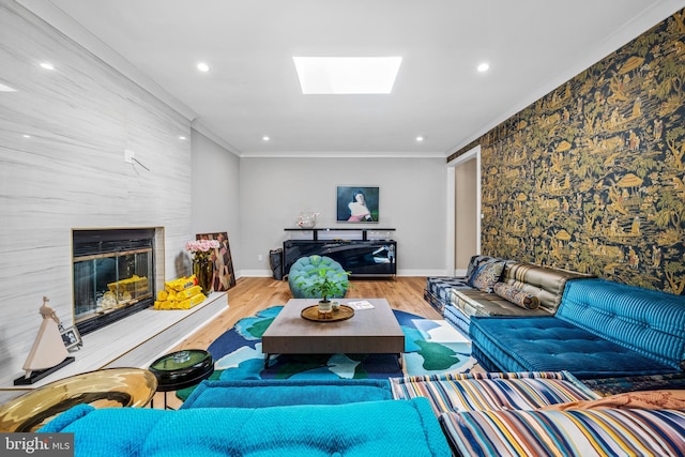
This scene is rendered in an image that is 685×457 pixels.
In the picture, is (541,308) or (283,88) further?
(283,88)

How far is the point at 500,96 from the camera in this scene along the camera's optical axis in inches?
131

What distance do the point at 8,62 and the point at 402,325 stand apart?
3.75 meters

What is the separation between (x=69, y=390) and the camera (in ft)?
3.92

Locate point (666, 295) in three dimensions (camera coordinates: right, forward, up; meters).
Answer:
(2.08, 1.84, -0.43)

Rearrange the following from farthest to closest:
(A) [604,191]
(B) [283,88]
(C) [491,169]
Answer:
(C) [491,169] → (B) [283,88] → (A) [604,191]

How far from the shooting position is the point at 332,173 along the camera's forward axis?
6.08 m

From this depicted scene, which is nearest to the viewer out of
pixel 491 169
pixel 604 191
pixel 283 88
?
pixel 604 191

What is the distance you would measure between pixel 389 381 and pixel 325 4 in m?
2.33

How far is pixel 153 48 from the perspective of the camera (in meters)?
2.40

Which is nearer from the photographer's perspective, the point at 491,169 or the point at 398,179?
the point at 491,169

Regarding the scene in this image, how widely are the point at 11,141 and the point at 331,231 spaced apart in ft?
15.5

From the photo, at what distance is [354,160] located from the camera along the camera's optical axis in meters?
6.07

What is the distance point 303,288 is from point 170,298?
1.53 metres

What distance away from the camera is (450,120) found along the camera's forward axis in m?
4.09

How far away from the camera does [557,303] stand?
2494mm

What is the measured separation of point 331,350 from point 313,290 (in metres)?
0.71

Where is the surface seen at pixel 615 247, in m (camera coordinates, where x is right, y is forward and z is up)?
(2.21, 2.32, -0.16)

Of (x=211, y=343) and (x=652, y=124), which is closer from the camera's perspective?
(x=652, y=124)

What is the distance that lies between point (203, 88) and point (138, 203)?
1.40 meters

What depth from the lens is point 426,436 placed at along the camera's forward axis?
2.07ft

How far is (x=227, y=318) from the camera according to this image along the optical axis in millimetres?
3488

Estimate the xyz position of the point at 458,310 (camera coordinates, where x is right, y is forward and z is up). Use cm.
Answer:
(123, 304, -87)
